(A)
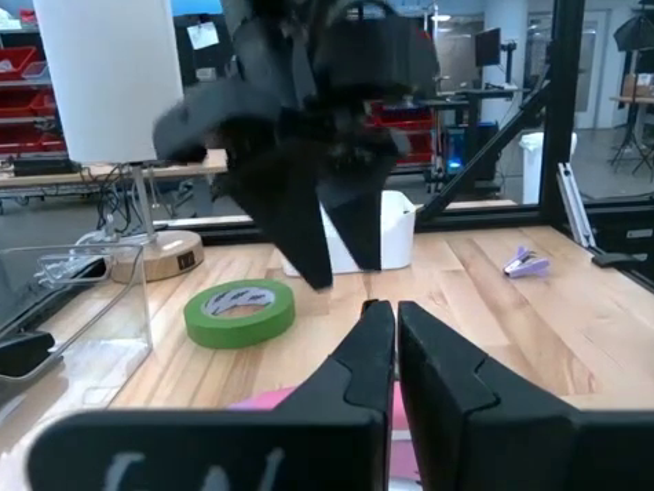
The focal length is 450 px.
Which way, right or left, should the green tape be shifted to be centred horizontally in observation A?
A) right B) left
A)
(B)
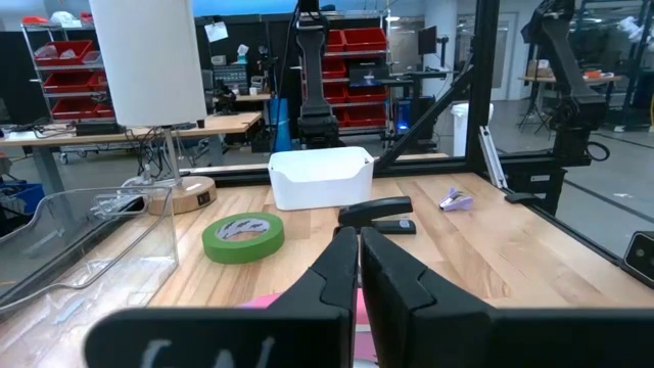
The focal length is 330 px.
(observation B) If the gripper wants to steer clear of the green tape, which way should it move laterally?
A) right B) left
A)
